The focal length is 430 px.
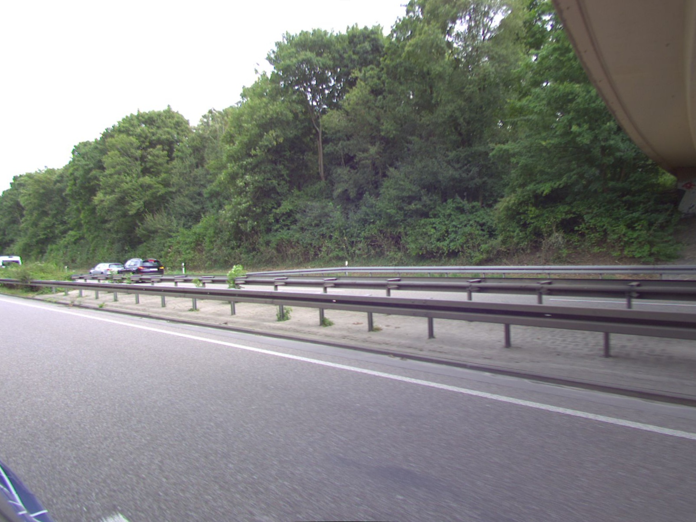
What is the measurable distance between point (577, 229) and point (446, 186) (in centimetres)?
770

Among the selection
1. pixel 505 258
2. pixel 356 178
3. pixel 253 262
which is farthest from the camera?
pixel 253 262

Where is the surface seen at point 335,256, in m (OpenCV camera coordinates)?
(-0.92, -0.30, 31.91)

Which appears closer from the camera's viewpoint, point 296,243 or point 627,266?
point 627,266

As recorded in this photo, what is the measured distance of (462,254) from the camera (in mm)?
25280

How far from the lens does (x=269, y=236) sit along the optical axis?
38.5 meters

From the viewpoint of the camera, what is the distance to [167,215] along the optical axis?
53500 millimetres

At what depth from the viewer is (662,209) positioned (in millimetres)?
19949

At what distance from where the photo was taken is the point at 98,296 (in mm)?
18208

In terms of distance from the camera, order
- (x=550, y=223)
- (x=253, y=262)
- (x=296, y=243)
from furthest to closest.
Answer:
(x=253, y=262)
(x=296, y=243)
(x=550, y=223)

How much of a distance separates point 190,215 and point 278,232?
1981 cm

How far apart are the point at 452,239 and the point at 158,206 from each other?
42.9 meters

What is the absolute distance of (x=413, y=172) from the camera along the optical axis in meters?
28.9

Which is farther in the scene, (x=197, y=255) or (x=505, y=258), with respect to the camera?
(x=197, y=255)

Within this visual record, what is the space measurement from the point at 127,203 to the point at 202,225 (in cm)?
1548

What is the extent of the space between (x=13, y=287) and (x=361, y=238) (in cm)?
2353

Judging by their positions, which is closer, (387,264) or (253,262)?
(387,264)

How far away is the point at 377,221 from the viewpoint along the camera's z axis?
98.4 ft

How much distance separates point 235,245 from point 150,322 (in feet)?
96.6

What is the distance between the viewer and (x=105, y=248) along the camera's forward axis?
60.6m

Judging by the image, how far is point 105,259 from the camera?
197 feet

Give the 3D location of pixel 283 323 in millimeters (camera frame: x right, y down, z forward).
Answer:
(-1440, 1358, 9696)

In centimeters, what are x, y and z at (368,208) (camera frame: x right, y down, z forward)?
(148, -373, 3140)
